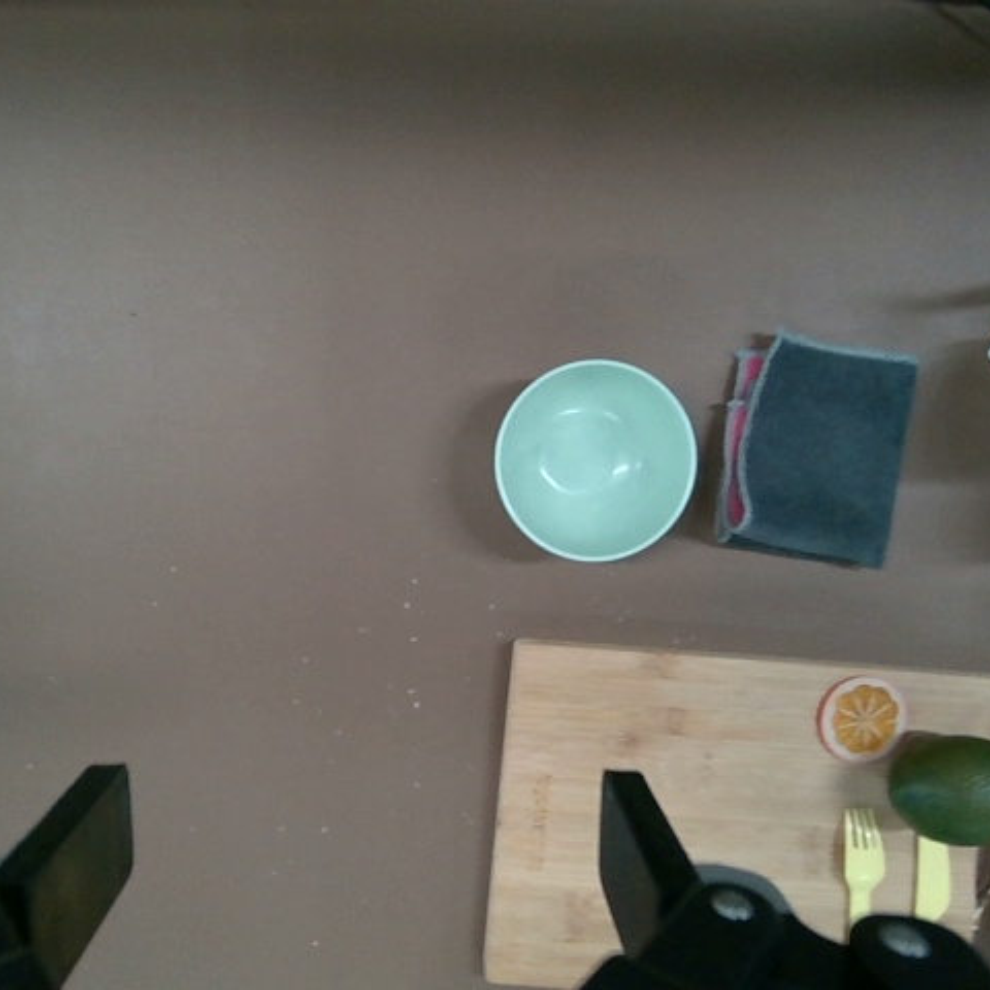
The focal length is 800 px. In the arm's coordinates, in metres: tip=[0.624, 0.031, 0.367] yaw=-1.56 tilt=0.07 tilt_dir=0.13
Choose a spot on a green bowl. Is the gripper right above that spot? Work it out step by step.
Green bowl: pixel (597, 438)
Where the gripper would land: (409, 562)
Gap right in the picture ≈ 0.121 m
Gap up in the picture ≈ 0.081 m
Picture right, in the arm's axes = (cos(yaw), sin(yaw)) = (cos(-1.56), sin(-1.56)) = (0.011, -1.000)
Picture up, in the arm's axes = (-sin(yaw), cos(yaw)) = (1.000, 0.011)
Move = gap right · picture right + gap up · picture up = 0.121 · (0.011, -1.000) + 0.081 · (1.000, 0.011) = (0.082, -0.120) m
Goal = tip + move = (0.624, 0.031) + (0.082, -0.120) = (0.706, -0.089) m
Length of the move = √(0.082² + (-0.120)²) = 0.145 m
Lined up (within 0.02 m)? 0.145 ≥ 0.02, so no
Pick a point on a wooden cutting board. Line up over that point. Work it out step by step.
Wooden cutting board: pixel (716, 731)
Where the gripper would land: (409, 562)
Gap right in the picture ≈ 0.202 m
Gap up in the picture ≈ -0.113 m
Picture right, in the arm's axes = (cos(yaw), sin(yaw)) = (cos(-1.56), sin(-1.56)) = (0.011, -1.000)
Picture up, in the arm's axes = (-sin(yaw), cos(yaw)) = (1.000, 0.011)
Move = gap right · picture right + gap up · picture up = 0.202 · (0.011, -1.000) + (-0.113) · (1.000, 0.011) = (-0.111, -0.203) m
Goal = tip + move = (0.624, 0.031) + (-0.111, -0.203) = (0.513, -0.172) m
Length of the move = √((-0.111)² + (-0.203)²) = 0.231 m
Lined up already (within 0.02 m)? 0.231 ≥ 0.02, so no
